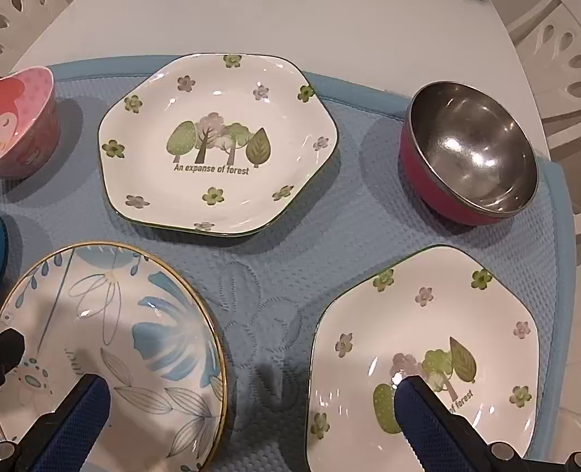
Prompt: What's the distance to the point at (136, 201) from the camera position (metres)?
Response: 0.223 metres from the camera.

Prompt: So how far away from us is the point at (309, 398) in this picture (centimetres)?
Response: Looks like 17.4 centimetres.

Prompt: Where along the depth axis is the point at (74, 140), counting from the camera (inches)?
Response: The point at (74, 140) sits about 10.6 inches away.

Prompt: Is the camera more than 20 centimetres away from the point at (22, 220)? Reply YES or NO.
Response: YES

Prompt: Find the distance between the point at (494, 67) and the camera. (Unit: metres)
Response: The point at (494, 67) sits about 0.361 metres away.

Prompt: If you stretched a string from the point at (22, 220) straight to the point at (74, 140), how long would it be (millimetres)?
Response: ~92 millimetres

